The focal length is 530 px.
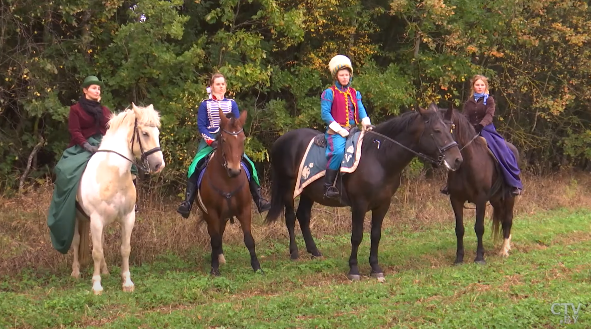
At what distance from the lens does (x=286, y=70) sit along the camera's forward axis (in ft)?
39.9

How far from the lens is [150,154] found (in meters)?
6.11

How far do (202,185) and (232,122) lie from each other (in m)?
1.08

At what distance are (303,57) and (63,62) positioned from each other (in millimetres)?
5276

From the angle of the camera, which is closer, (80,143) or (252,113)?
(80,143)

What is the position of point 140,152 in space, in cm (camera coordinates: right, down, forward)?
(-184, -14, 628)

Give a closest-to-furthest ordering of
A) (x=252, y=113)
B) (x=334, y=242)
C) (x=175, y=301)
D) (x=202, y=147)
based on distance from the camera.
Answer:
1. (x=175, y=301)
2. (x=202, y=147)
3. (x=334, y=242)
4. (x=252, y=113)

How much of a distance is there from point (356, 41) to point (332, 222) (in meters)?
5.10

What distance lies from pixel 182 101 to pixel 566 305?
24.0ft

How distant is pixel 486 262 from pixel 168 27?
6.59 m

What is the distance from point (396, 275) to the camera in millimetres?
7023

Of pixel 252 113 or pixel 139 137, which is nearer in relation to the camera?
pixel 139 137

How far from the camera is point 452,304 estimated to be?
5410 mm

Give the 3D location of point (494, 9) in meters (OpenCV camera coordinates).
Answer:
(4.65, -3.63, 12.38)

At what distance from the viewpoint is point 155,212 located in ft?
30.2

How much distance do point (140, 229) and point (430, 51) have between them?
28.5ft

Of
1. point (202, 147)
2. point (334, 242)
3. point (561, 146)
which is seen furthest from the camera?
point (561, 146)

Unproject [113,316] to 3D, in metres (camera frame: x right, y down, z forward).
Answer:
(-1.86, 1.56, 5.43)

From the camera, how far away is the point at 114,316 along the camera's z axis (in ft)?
17.8

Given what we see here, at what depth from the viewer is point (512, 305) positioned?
17.0 feet

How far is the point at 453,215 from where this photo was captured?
38.6 feet

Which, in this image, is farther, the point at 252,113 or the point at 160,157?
the point at 252,113

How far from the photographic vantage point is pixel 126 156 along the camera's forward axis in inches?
250
